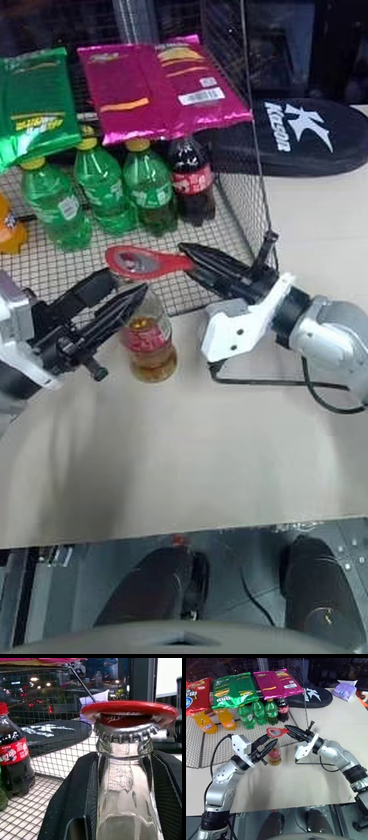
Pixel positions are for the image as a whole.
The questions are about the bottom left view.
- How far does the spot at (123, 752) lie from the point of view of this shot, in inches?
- 3.1 inches
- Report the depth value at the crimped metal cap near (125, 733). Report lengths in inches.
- 2.9 inches
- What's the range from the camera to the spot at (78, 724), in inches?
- 25.5 inches
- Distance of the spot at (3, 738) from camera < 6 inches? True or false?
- false
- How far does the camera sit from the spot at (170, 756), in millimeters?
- 85 millimeters
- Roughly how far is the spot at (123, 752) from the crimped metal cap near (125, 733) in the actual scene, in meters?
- 0.009 meters
